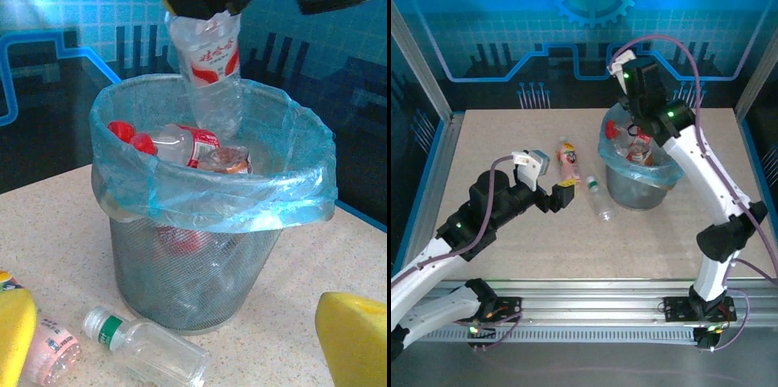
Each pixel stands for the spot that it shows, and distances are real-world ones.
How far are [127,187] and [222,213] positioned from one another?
86mm

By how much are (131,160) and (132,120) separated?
18.2 centimetres

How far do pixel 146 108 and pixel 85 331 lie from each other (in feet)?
1.014

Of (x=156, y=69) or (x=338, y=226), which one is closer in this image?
(x=338, y=226)

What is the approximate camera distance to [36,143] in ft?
1.999

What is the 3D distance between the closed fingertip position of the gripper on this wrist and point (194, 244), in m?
0.224

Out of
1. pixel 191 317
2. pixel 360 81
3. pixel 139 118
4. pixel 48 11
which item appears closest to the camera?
pixel 191 317

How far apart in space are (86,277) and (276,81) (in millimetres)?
630

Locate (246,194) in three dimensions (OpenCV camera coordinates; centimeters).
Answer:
(4.2, 0.0, 25.5)

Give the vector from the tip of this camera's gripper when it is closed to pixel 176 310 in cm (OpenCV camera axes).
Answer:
(-1.7, 11.4, 30.3)

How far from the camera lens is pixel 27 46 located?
1.678 ft

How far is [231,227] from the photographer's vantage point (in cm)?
26.4

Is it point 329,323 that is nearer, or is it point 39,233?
point 329,323

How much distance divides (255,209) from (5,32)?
494 millimetres

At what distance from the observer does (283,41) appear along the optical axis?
742mm

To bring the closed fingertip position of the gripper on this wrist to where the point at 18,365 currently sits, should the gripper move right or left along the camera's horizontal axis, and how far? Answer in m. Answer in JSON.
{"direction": "left", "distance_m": 0.042}

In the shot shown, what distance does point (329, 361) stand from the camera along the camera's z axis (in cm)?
9.0

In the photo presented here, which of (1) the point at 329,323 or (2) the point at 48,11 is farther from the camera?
(2) the point at 48,11

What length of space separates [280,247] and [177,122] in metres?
0.309

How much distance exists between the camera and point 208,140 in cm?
35.1

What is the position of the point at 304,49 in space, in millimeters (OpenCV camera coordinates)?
(247, -322, 717)

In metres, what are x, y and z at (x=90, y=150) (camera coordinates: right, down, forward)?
(-0.241, -0.100, 0.714)

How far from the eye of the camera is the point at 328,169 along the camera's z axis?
294 mm

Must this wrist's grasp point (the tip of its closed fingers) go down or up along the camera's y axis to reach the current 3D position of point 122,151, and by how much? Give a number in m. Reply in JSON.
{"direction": "up", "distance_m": 0.070}

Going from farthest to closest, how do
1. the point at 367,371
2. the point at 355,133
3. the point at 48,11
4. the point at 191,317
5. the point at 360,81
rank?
the point at 355,133 > the point at 360,81 > the point at 48,11 > the point at 191,317 > the point at 367,371

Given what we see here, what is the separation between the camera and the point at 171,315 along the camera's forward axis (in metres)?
0.404

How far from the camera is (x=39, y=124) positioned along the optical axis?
59.4 cm
